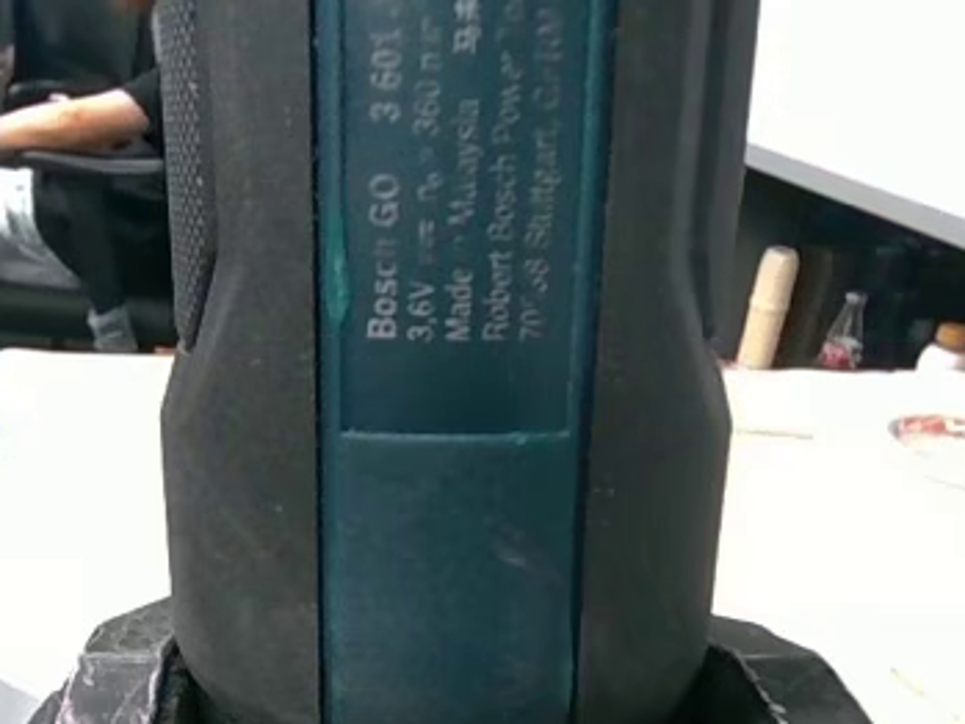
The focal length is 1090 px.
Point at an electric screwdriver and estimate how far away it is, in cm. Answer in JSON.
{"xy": [454, 189], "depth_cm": 5.9}
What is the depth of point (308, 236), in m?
0.060
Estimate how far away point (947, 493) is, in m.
0.597
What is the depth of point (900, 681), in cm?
42.6
